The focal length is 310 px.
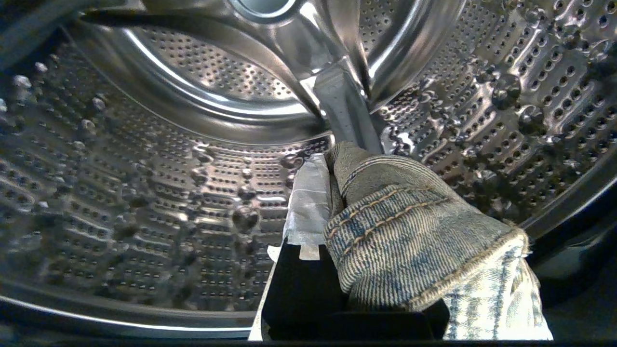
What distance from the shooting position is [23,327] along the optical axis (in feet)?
0.70

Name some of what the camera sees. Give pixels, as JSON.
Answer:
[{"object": "laundry", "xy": [409, 231]}, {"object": "perforated steel drum", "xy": [145, 193]}]

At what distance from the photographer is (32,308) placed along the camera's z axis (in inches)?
8.47

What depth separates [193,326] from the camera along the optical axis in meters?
0.28

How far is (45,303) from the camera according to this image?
0.726 feet

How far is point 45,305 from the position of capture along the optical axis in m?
0.22
